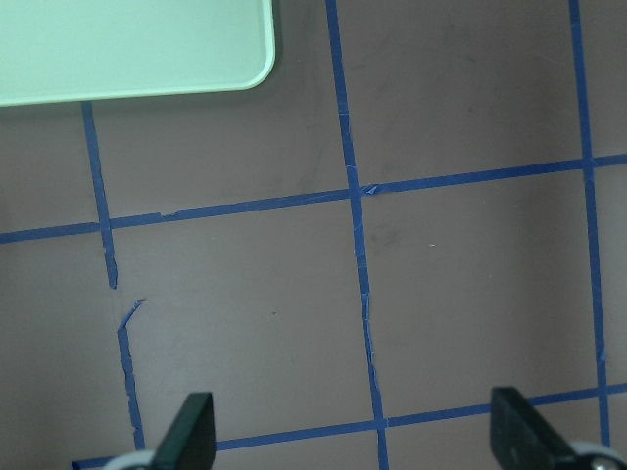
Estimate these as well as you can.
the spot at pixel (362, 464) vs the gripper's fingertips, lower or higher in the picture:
lower
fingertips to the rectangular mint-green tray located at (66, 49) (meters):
0.426
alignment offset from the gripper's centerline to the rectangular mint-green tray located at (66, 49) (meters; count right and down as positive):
-0.247, -0.204
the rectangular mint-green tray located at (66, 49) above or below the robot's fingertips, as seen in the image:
above
